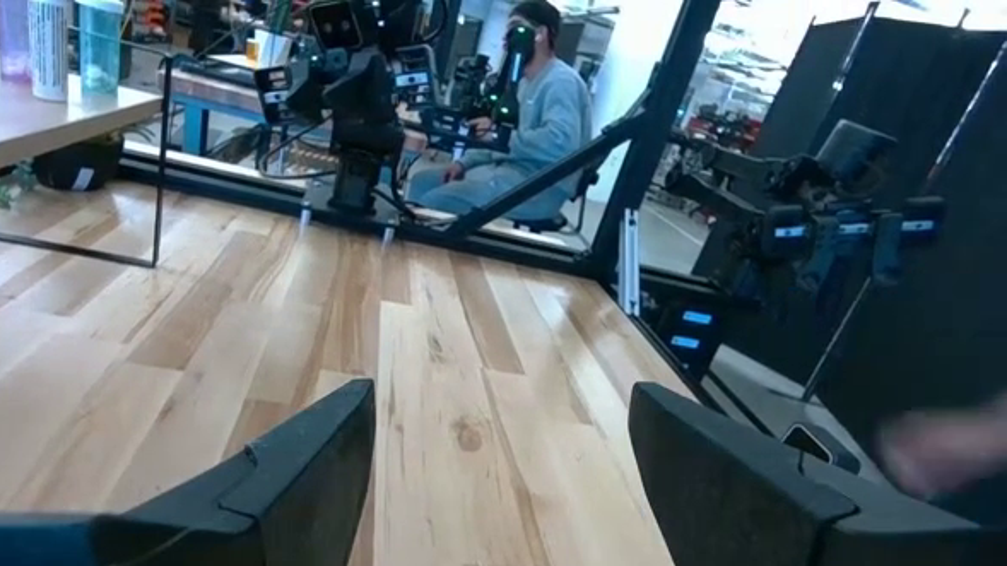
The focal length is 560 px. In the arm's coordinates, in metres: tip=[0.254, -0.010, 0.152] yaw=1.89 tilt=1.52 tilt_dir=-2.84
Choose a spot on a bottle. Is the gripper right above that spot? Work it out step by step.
Bottle: pixel (52, 70)
Going straight down, the gripper lands: below the image
Offset right in the image ≈ -0.264 m
Offset up in the image ≈ 0.263 m
Image right, in the arm's axes = (cos(yaw), sin(yaw)) = (cos(1.89), sin(1.89)) = (-0.314, 0.949)
Image up, in the arm's axes = (-sin(yaw), cos(yaw)) = (-0.949, -0.314)
Move = offset right × image right + offset up × image up = -0.264 × (-0.314, 0.949) + 0.263 × (-0.949, -0.314) = (-0.167, -0.333) m
Goal = tip + move = (0.254, -0.010) + (-0.167, -0.333) = (0.087, -0.343) m
Length of the move = √((-0.167)² + (-0.333)²) = 0.373 m
Lined up (within 0.02 m)? 0.373 ≥ 0.02, so no
